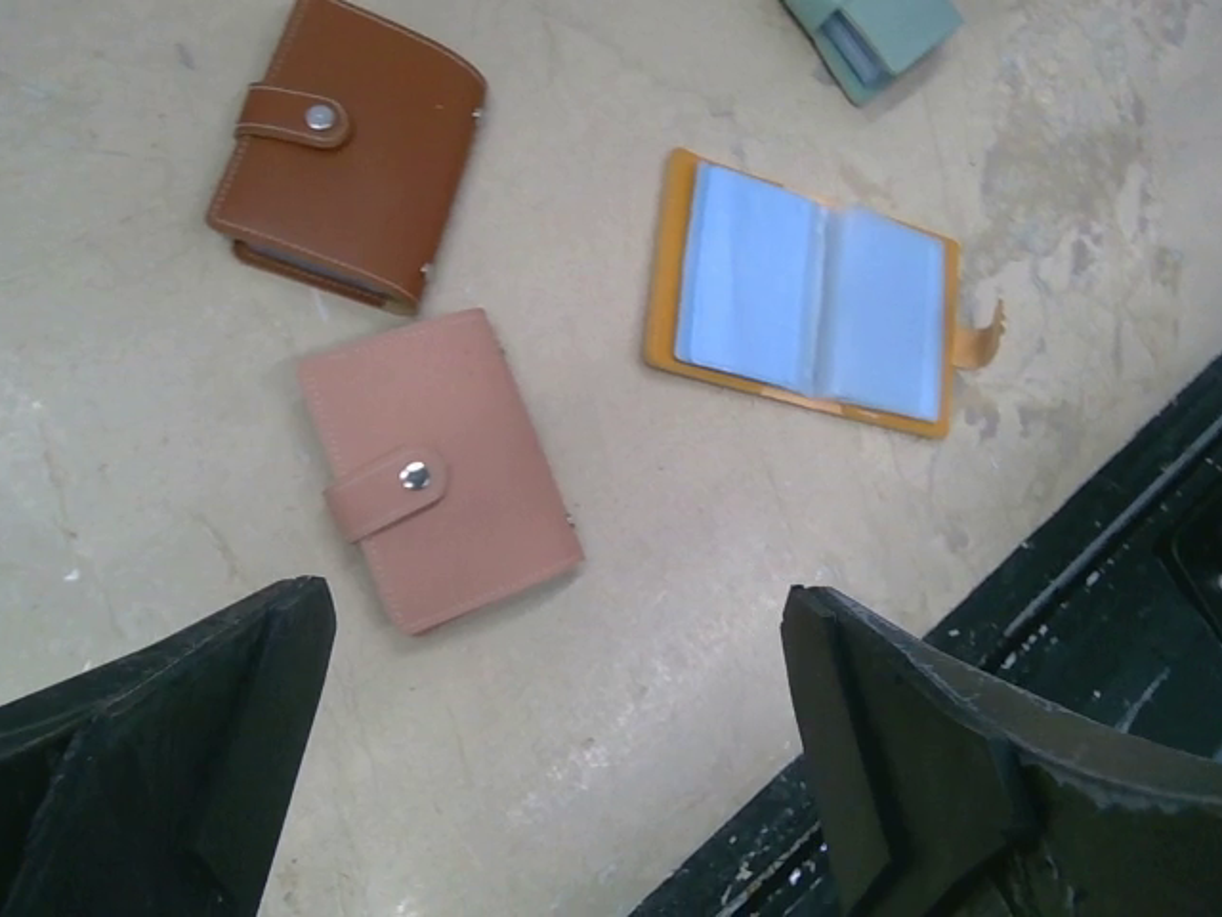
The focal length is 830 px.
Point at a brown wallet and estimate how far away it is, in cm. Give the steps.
Location: (358, 115)
Edge pixels: (241, 115), (457, 186)
Span in the image = √((457 − 241)² + (186 − 115)²) = 227 px
Physical span ≈ 8.1 cm
Distance from the camera = focal length × physical span / span in the image = 830 × 8.1 / 227 = 29.6 cm
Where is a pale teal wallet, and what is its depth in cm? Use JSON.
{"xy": [875, 37], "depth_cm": 38.7}
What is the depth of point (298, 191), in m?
0.300
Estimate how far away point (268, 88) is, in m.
0.301
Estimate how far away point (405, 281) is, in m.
0.309
